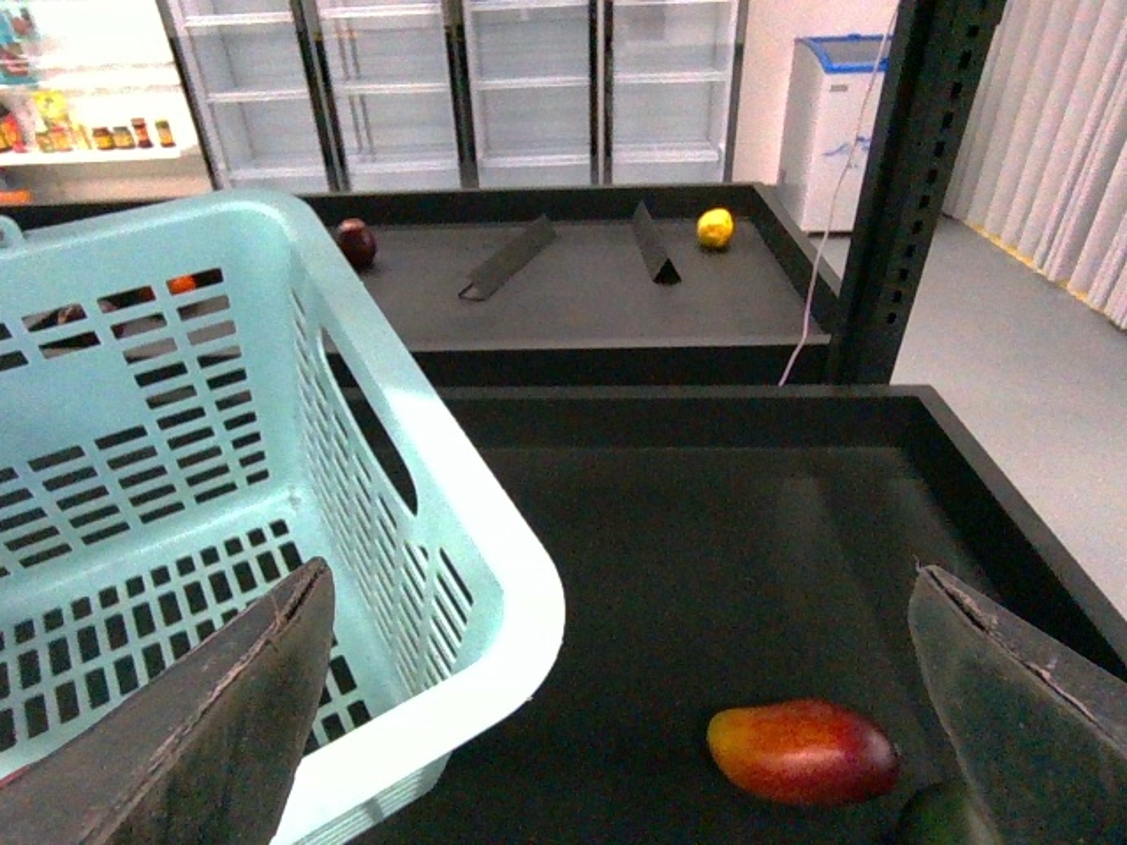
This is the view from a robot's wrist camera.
(1) Rotate this image 180 degrees: would the yellow fruit at pixel (714, 227) then appear higher than the elongated red-orange fruit at pixel (807, 749)?
Solution: no
(2) If the yellow fruit at pixel (714, 227) gets picked up only if it is not closer to the camera than the elongated red-orange fruit at pixel (807, 749), does the yellow fruit at pixel (714, 227) get picked up?
Solution: yes
